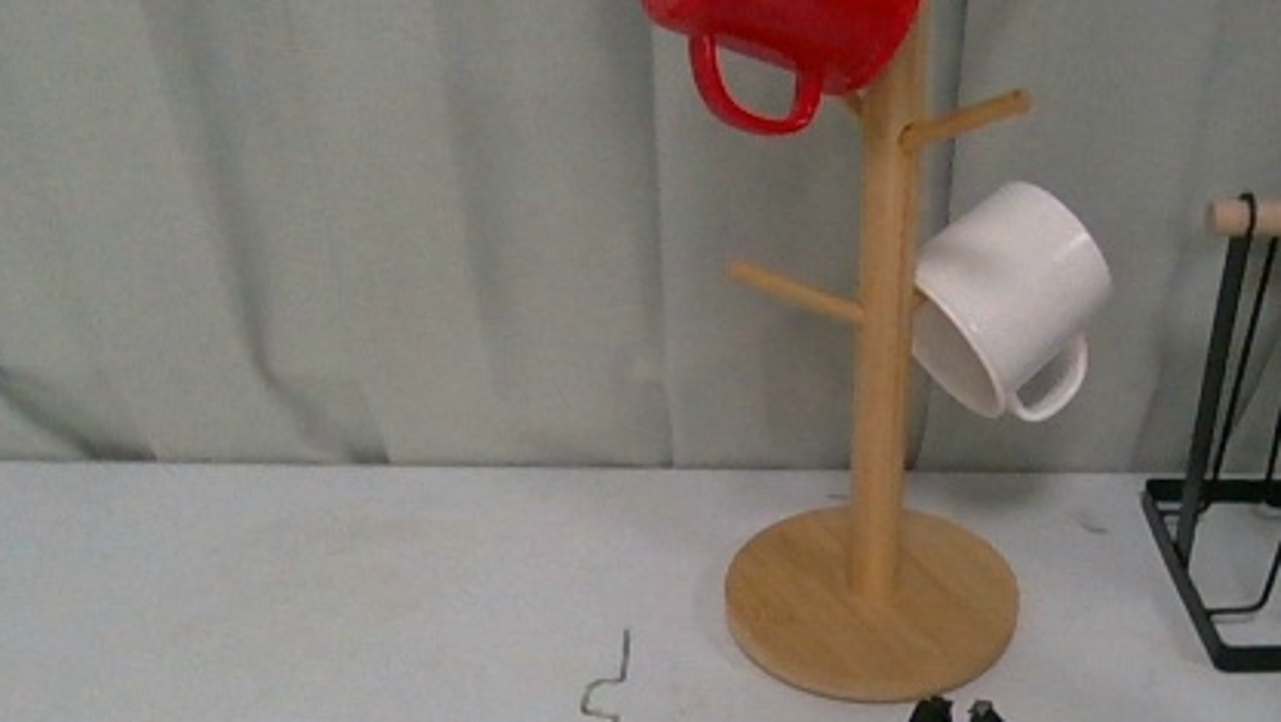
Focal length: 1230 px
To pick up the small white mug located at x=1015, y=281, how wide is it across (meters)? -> 0.084
